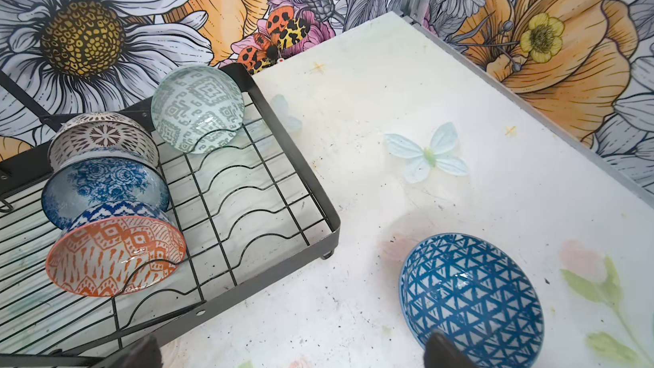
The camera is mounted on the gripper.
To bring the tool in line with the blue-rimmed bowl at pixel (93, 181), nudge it left.
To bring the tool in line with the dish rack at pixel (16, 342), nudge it left.
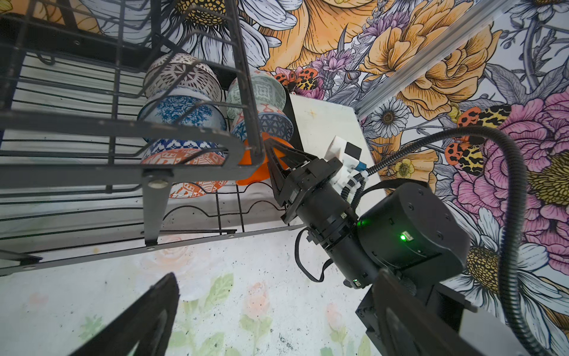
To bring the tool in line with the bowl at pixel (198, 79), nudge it left.
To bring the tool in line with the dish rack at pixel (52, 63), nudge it left.
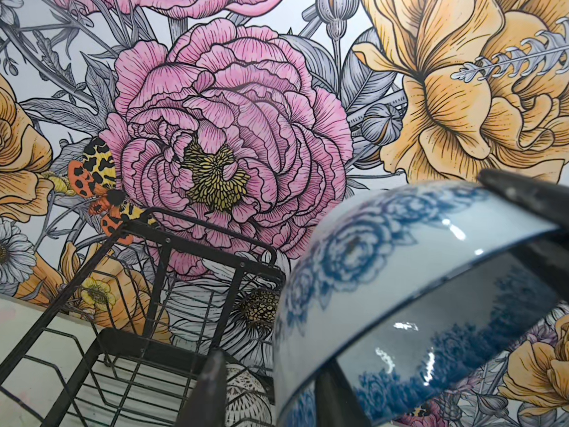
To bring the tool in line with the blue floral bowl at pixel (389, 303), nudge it right.
